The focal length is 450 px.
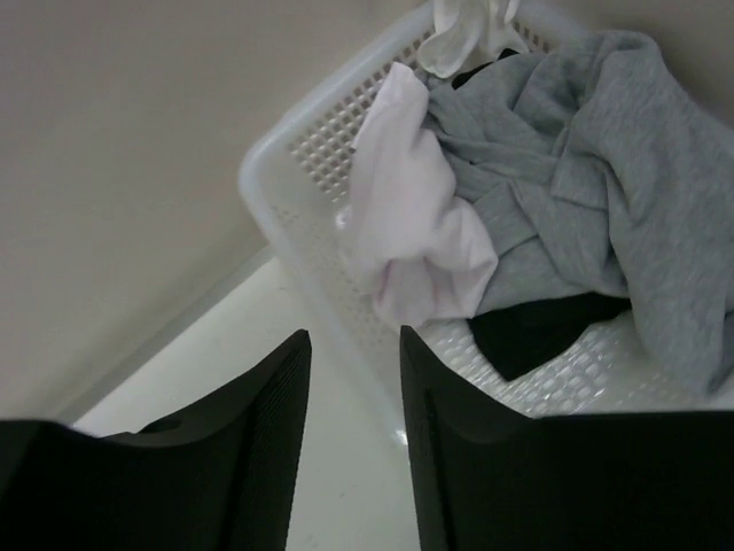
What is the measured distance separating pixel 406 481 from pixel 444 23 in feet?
1.18

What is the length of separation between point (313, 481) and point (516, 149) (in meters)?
0.31

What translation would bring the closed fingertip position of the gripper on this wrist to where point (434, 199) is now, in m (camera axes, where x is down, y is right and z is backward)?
(-0.072, 0.047, -0.145)

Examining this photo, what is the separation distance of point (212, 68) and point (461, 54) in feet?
0.61

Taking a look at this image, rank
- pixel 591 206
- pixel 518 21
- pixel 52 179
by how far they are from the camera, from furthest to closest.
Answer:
pixel 518 21, pixel 52 179, pixel 591 206

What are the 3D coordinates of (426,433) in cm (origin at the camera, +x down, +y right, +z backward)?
(2.9, 1.1, -8.4)

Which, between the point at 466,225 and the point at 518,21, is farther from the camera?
the point at 518,21

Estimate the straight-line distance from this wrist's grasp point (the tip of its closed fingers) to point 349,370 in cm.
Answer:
14.8

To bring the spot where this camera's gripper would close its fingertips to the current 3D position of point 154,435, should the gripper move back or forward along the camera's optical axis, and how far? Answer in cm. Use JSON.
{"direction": "back", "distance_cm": 8.1}

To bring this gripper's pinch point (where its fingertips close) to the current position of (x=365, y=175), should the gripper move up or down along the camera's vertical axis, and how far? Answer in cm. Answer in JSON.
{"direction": "up", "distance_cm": 9.2}

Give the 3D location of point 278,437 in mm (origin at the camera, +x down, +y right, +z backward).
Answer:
(35, -20, -99)

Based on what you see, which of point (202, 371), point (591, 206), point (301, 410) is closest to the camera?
point (301, 410)

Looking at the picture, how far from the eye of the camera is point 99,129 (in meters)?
0.29

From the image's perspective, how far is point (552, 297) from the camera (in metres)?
0.31

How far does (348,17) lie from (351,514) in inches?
15.14

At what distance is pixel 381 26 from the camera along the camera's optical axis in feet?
1.15

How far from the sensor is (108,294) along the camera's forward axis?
0.41m

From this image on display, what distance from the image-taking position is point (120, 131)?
0.978ft

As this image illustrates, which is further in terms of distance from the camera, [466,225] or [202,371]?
[202,371]

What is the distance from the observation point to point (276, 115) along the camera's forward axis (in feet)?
1.19

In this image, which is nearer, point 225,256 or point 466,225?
point 466,225

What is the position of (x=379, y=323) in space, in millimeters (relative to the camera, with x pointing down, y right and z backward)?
(35, 8, -361)

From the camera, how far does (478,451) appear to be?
42 millimetres

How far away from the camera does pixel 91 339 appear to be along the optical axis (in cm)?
45.0

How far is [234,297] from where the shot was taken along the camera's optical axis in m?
0.46

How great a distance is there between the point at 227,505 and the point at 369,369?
0.23m

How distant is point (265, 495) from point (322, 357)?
0.33 m
